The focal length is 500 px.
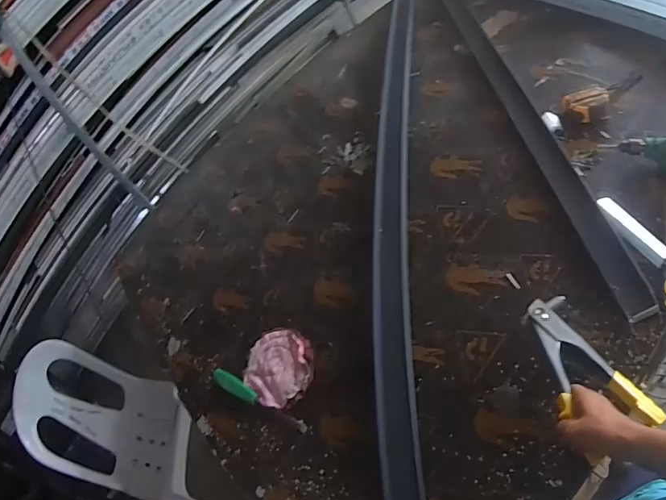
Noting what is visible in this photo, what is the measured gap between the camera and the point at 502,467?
0.61 metres

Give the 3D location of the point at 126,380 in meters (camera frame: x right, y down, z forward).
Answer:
(-0.738, 0.417, 1.541)

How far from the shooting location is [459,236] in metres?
0.84

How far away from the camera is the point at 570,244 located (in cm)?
73.1

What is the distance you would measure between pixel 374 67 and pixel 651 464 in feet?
3.72

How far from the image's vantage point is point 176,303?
42.80 inches

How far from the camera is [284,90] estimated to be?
139.7 cm

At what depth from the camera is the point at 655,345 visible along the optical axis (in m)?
0.59

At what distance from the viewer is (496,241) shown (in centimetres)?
80.5

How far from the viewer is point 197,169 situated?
56.64 inches

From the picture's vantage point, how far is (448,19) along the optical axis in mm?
1222

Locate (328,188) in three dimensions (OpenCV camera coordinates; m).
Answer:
(-0.011, -0.127, 1.061)

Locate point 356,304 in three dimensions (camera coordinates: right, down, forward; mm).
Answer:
(39, 91, 848)
